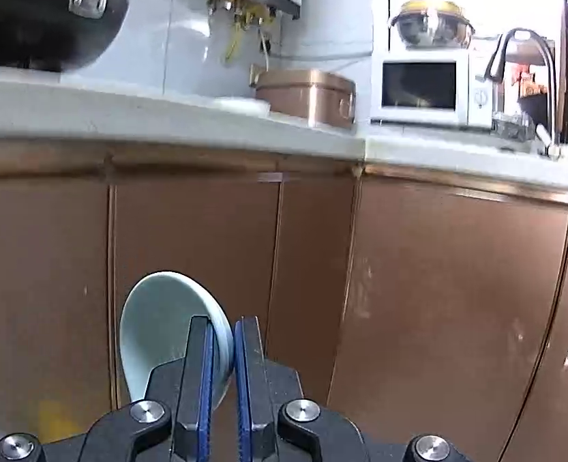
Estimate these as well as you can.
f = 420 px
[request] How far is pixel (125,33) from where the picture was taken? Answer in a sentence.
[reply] Seen from the camera, pixel (125,33) lies at a depth of 0.947 metres.
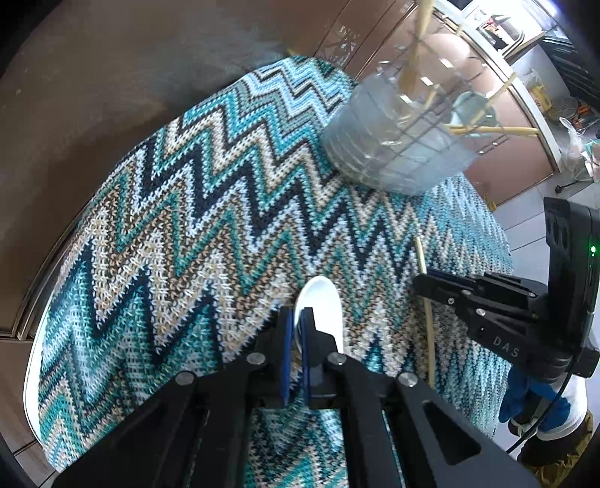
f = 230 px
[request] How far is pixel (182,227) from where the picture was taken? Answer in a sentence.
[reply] Seen from the camera, pixel (182,227) lies at a depth of 0.127 metres.
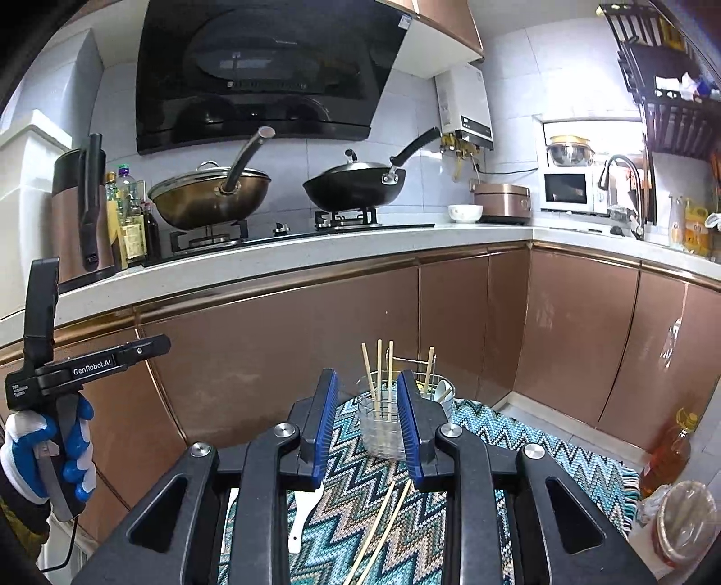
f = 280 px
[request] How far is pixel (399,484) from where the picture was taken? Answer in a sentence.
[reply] Seen from the camera, pixel (399,484) lies at a depth of 0.360 metres.
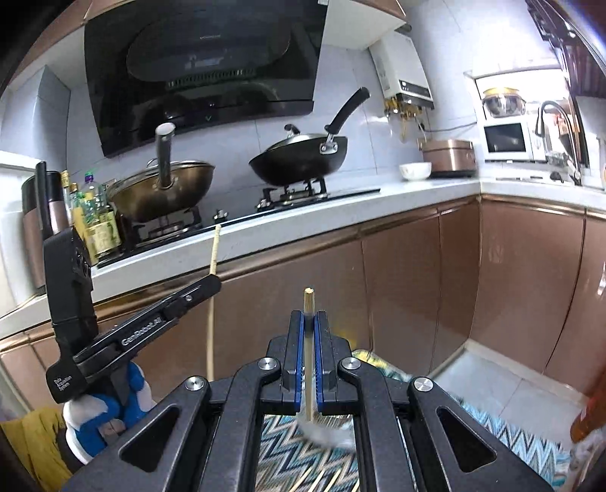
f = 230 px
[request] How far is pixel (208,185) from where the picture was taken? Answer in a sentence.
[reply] Seen from the camera, pixel (208,185) lies at a depth of 0.587 metres.
